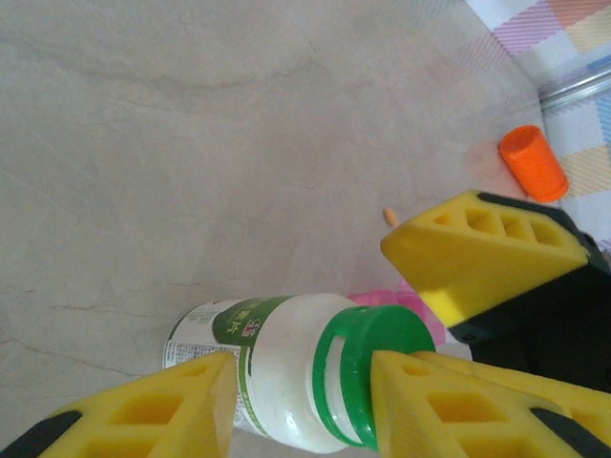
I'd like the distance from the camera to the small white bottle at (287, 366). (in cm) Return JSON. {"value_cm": 11.4}
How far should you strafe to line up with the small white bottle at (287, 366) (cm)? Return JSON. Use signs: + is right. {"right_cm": -0.5}
